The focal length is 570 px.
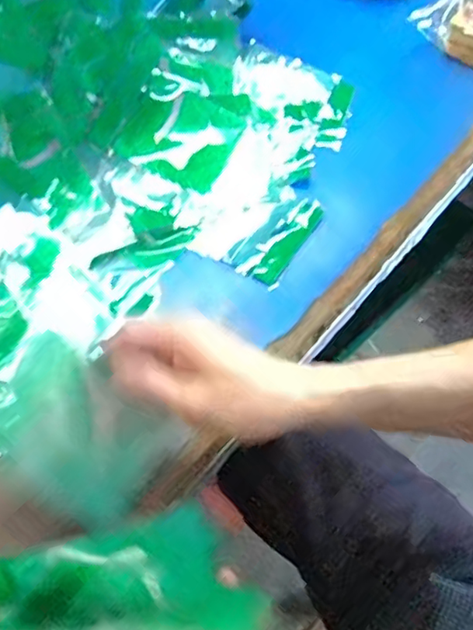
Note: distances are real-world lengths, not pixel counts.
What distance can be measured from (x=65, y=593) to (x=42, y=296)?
262mm

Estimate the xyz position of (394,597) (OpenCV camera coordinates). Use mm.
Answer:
(134, 241, 482)

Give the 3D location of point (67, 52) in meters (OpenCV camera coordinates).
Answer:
(-0.166, -0.259, 0.558)

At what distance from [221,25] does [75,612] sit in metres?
0.592

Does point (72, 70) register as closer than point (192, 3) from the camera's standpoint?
Yes

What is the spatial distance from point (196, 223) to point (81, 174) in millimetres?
117

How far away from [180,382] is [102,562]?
107 mm

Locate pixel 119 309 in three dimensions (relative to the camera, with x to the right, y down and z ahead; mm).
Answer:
(-104, -5, 504)

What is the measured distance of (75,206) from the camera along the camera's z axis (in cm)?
52.4

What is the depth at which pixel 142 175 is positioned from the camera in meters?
0.548

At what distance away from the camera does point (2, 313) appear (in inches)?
18.67

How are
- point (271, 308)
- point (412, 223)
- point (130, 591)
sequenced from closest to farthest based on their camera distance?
1. point (130, 591)
2. point (271, 308)
3. point (412, 223)

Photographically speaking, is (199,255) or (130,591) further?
(199,255)

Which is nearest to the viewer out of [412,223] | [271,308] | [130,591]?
[130,591]

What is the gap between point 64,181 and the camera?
527 millimetres

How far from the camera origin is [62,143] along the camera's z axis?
20.95 inches

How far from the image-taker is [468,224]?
133.2cm

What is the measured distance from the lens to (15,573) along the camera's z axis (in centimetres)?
30.4

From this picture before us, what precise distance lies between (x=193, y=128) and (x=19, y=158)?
17.1 cm

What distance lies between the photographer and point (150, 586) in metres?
0.305

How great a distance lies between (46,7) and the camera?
562 mm

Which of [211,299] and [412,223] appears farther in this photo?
[412,223]

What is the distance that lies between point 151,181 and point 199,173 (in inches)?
1.90
